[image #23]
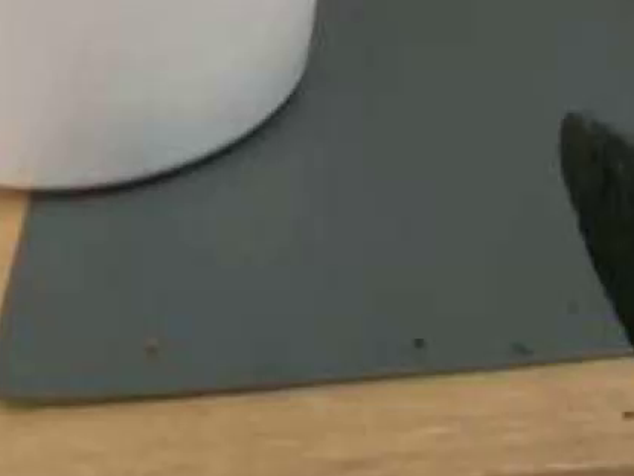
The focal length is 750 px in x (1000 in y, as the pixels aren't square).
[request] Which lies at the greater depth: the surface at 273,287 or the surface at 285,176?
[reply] the surface at 285,176
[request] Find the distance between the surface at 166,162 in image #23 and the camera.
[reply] about 26.4 cm
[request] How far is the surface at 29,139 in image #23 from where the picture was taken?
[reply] about 24.3 cm
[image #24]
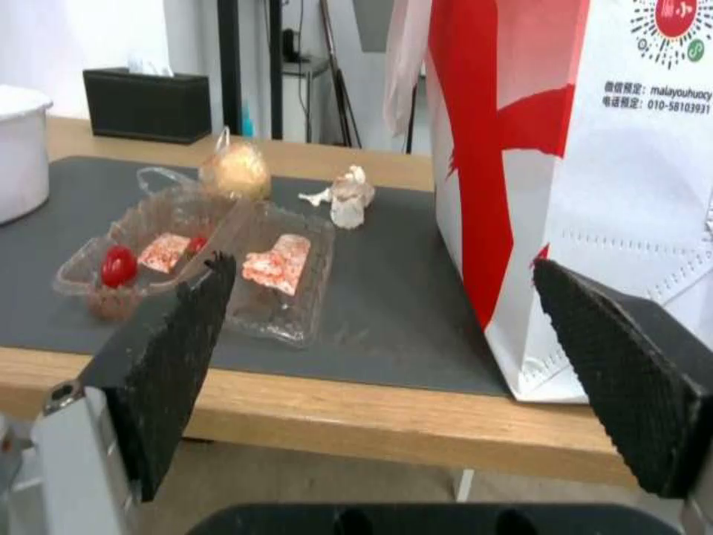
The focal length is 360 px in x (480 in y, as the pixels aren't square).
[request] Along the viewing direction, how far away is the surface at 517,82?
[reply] about 23.5 cm
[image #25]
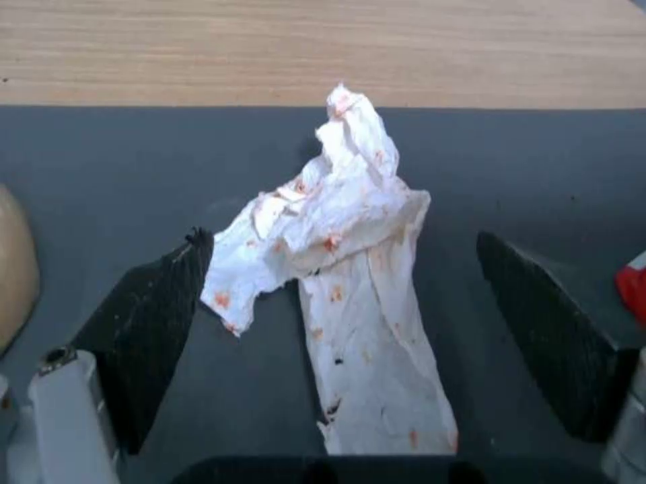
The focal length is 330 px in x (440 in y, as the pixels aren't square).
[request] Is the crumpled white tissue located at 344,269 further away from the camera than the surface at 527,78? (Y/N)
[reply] N
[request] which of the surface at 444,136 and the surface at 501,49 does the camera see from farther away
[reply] the surface at 501,49
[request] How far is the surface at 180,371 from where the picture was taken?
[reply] about 10.9 cm
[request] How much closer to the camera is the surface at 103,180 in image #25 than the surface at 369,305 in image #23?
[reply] 8.5 cm
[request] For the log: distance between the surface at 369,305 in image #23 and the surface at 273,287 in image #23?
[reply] about 3.0 cm
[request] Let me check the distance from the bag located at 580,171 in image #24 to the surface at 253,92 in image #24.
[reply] about 141.3 cm
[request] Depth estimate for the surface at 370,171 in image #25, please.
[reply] about 13.8 cm
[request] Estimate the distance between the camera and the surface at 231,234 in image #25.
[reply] about 13.4 cm
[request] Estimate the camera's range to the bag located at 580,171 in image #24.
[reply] about 22.5 cm
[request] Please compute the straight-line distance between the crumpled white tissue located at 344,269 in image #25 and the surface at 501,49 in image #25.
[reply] about 25.4 cm
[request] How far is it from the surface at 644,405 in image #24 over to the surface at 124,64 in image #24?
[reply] about 101.7 cm
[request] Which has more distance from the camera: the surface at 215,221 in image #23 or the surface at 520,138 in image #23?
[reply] the surface at 520,138 in image #23
